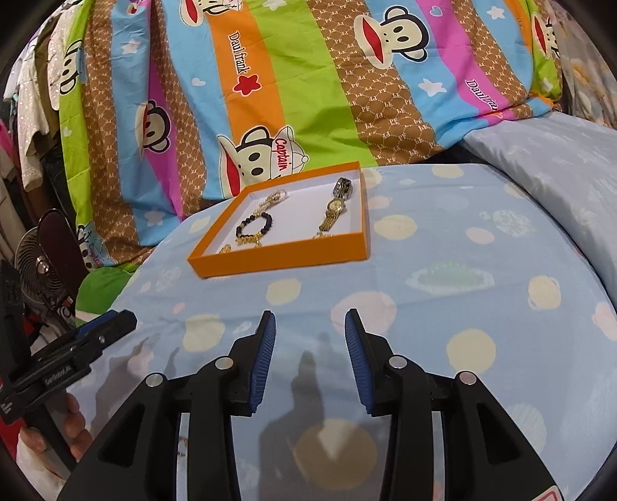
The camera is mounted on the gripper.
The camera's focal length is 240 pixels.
Q: What's the 3D distance the blue sheet near (443, 246) to pixel (279, 327) in centimeters? A rough figure will do.
A: Approx. 16 cm.
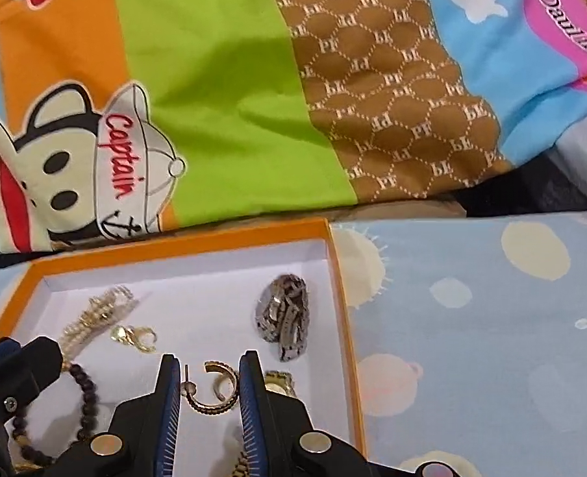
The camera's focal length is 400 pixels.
Q: What's the 3D distance pixel (228, 171) to pixel (317, 178) in centimeters? A rough figure will do.
A: Approx. 8 cm.
